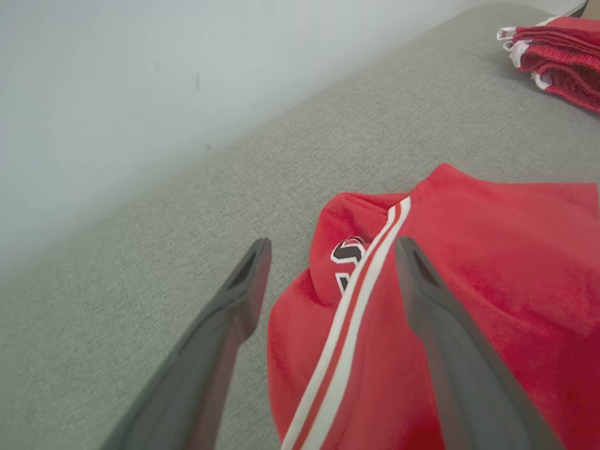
Q: From this vantage point, how far off is the spot at pixel (x=11, y=99) (cm)?
A: About 30.3 centimetres
Q: What's the depth of the spot at pixel (x=70, y=352) in this frame (cm)?
A: About 20.8 centimetres
Q: Who's farther from the camera here, the spot at pixel (x=95, y=101) or the spot at pixel (x=401, y=177)?
A: The spot at pixel (x=95, y=101)
Q: The spot at pixel (x=29, y=46) and the spot at pixel (x=226, y=56): which of them is farther from the lens?
A: The spot at pixel (x=226, y=56)
Q: I want to know how far the spot at pixel (x=342, y=179) is from the camera. Use cm.
A: About 25.4 centimetres
Q: If you stretched a string from the spot at pixel (x=70, y=352) straight to the spot at pixel (x=11, y=99), how long would it be (cm)?
A: About 25.6 centimetres
